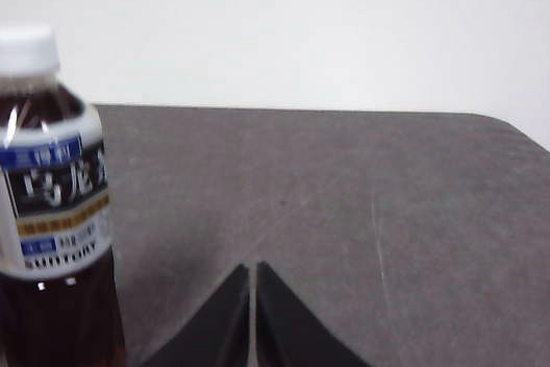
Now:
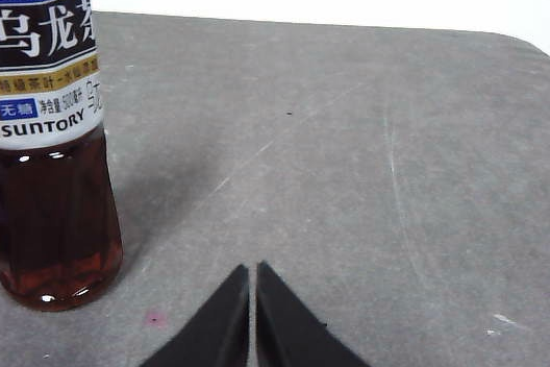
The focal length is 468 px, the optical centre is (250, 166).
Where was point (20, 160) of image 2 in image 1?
[39, 288]
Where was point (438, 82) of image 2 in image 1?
[421, 167]
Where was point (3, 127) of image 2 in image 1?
[26, 262]
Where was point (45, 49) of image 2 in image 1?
[65, 196]
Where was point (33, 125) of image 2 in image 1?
[52, 259]
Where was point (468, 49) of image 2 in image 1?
[449, 130]
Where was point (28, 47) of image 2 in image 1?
[52, 196]
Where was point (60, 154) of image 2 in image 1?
[75, 280]
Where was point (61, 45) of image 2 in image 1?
[79, 191]
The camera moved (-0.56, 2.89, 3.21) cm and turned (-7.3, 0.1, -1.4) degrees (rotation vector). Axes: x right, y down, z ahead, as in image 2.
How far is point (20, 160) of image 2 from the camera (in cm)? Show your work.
Match in image 1: (39, 288)
Lens distortion: small
Corrected for the turn = (39, 288) rotated by (7.3, -0.1, 1.4) degrees = (41, 221)
Parallax in y = 221 - 160 = 61 px
Pixels from centre = 221 - 166 = 55 px
Depth = (focal length * move down - pixels from centre * move ahead) / parallax = (468 * 2.89 - 55 * 3.21) / 61 = (1352.52 - 176.55) / 61 = 1175.97 / 61 = 19.3 cm
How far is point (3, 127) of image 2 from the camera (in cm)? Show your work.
Match in image 1: (26, 262)
Lens distortion: small
Corrected for the turn = (26, 262) rotated by (7.3, -0.1, 1.4) degrees = (27, 196)
Parallax in y = 196 - 127 = 69 px
Pixels from centre = 196 - 166 = 30 px
Depth = (focal length * move down - pixels from centre * move ahead) / parallax = (468 * 2.89 - 30 * 3.21) / 69 = (1352.52 - 96.3) / 69 = 1256.22 / 69 = 18.2 cm
